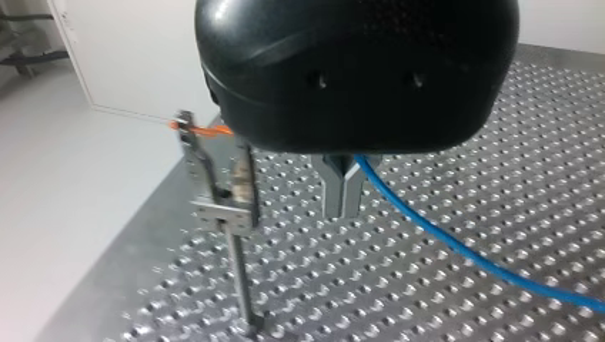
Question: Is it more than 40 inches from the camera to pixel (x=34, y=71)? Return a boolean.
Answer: true

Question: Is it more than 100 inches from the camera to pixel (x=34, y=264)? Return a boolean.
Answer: false

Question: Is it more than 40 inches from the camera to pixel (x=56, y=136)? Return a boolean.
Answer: true

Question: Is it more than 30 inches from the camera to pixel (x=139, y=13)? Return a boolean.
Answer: true

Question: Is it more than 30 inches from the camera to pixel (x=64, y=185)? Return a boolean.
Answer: true

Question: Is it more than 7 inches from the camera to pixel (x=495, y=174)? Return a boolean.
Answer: true

